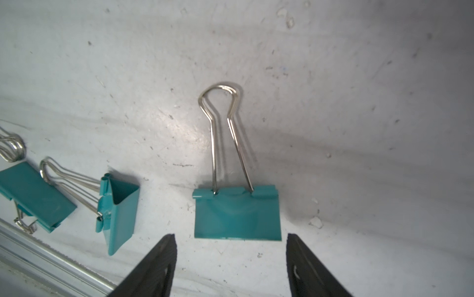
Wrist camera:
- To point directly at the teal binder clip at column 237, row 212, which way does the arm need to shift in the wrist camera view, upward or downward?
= up
